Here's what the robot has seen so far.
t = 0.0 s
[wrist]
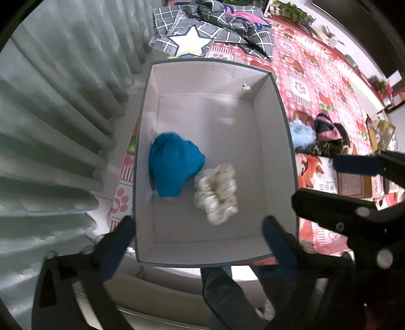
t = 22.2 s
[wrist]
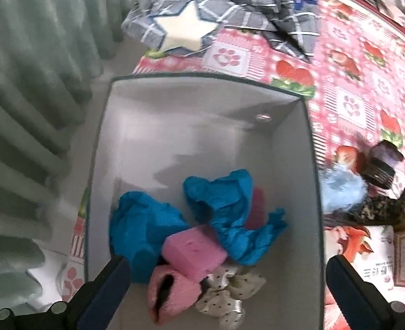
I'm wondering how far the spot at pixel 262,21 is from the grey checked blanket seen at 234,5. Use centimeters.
6.4
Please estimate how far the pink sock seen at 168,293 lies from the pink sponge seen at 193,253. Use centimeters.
4.2
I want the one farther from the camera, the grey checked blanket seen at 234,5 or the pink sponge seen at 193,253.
grey checked blanket
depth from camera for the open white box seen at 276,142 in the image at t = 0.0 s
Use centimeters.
22.2
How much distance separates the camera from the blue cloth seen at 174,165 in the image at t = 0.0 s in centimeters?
21.5
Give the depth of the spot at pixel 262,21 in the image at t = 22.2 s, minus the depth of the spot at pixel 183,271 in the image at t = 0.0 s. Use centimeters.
-36.7
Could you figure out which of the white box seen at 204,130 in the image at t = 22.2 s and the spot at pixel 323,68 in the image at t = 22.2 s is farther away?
spot at pixel 323,68 in the image at t = 22.2 s
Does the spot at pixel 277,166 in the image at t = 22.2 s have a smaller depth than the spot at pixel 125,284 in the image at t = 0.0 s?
Yes.
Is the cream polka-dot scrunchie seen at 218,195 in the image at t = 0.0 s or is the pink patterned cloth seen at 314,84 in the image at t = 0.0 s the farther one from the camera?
pink patterned cloth
